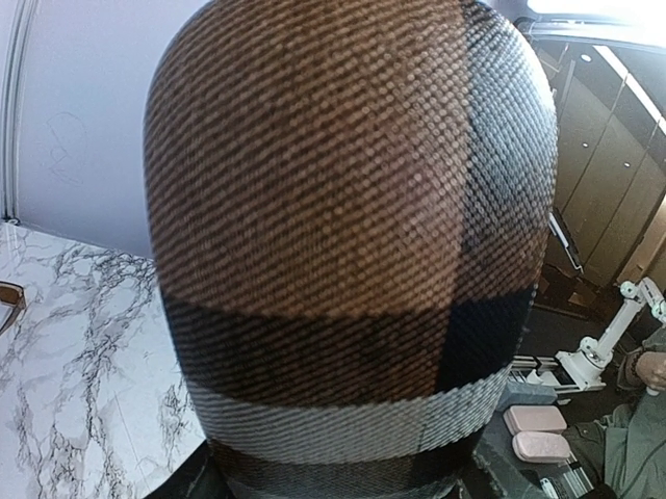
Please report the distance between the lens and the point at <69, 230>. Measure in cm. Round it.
65
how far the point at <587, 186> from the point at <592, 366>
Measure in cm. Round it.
265
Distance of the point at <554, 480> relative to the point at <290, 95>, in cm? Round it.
79
